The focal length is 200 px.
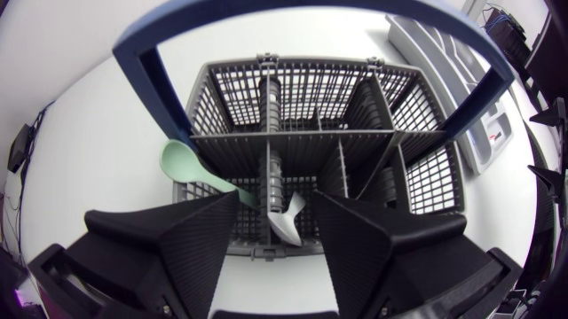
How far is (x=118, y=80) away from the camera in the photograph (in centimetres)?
33.3

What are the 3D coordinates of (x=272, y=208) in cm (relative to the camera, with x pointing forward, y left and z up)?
(12.6, 0.2, -4.2)

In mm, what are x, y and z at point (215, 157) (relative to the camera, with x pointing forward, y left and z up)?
(159, 49, -10)

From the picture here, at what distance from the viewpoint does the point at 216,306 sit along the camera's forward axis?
174mm

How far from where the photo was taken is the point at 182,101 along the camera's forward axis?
29.4 cm

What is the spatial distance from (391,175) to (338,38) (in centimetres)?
31.7

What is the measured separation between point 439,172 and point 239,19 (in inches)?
18.16

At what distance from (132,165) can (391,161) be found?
0.330 m

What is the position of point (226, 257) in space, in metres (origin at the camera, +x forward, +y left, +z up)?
(0.202, 0.056, -0.130)

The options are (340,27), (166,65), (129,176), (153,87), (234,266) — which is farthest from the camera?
(340,27)

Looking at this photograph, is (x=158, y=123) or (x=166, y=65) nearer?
(x=158, y=123)

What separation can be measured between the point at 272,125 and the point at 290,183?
0.093m

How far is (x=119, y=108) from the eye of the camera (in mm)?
298

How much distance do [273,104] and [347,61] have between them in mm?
76

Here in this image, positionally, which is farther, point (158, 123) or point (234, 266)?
point (234, 266)

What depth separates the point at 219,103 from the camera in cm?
19.7

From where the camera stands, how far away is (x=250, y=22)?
378 mm

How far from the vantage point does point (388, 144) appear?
13.4cm

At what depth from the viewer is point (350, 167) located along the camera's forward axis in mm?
184

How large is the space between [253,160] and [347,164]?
0.282 ft

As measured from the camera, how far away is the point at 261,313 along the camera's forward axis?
0.561 feet

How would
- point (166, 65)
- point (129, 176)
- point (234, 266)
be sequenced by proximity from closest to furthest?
point (234, 266) < point (129, 176) < point (166, 65)

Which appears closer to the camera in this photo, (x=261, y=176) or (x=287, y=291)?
(x=261, y=176)
